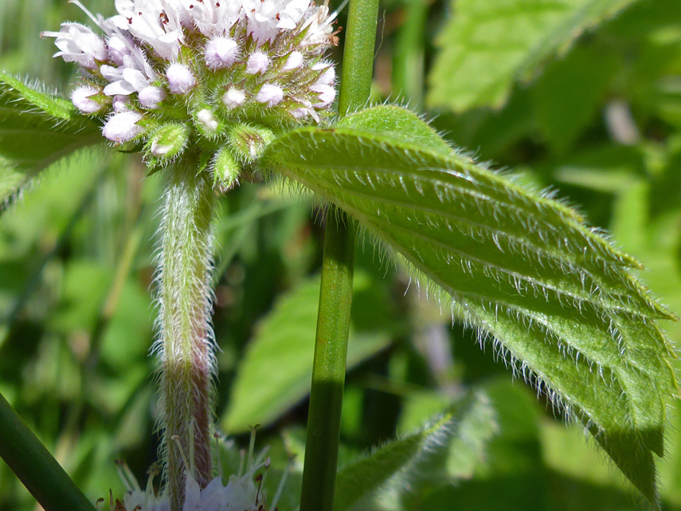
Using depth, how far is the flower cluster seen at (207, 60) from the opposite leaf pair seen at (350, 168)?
Around 0.5 inches

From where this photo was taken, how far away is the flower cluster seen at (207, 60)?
Around 2.8 inches

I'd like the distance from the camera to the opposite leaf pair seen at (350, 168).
Around 2.5 inches

